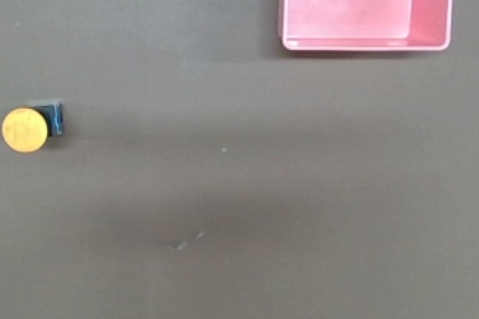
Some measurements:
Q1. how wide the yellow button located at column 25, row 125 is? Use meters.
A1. 0.04m

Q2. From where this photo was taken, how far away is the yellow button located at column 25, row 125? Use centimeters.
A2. 49cm

